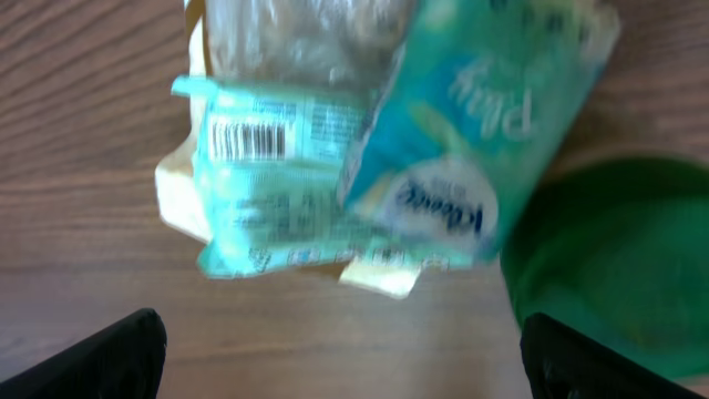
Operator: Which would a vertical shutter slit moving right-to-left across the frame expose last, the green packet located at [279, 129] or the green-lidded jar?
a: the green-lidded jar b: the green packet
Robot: b
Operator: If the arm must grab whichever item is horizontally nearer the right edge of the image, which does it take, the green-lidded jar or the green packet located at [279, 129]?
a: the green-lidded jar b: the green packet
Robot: a
